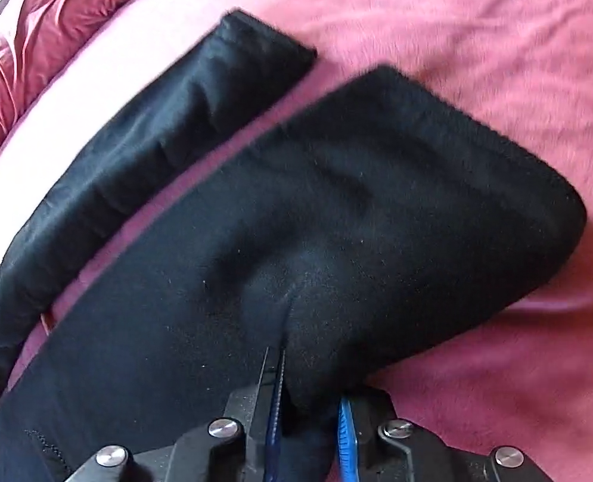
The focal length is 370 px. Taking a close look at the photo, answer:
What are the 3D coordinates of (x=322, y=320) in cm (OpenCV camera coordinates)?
(0.8, 2.6, 11.6)

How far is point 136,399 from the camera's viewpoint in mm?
147

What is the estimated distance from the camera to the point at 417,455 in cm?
6.1

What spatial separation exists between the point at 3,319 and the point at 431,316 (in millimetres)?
282

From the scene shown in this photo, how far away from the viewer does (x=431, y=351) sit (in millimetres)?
111

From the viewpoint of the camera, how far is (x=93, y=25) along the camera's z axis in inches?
28.08

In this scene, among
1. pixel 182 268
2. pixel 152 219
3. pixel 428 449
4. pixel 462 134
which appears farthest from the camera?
pixel 152 219

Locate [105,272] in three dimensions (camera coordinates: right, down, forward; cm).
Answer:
(-11.0, 1.7, 19.0)

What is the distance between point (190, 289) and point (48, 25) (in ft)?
3.213

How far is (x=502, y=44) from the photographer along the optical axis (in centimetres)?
15.9

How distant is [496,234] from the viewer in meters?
0.107

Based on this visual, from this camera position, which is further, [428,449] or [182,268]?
[182,268]

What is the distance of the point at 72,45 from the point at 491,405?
1.051 meters

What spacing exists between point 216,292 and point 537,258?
0.123m

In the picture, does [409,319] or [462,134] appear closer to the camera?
[409,319]

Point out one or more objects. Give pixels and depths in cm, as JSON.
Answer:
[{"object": "pants", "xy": [310, 232], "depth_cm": 14.0}, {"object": "pink blanket", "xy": [549, 53], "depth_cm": 14.4}]

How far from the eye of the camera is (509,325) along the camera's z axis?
0.104 meters

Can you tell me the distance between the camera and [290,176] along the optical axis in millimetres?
155
